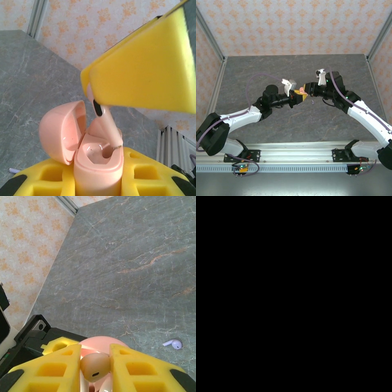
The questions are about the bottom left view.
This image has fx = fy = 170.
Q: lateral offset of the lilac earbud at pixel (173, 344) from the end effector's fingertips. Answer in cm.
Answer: Roughly 13.8 cm to the right.
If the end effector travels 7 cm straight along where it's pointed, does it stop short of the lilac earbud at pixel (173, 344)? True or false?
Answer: True
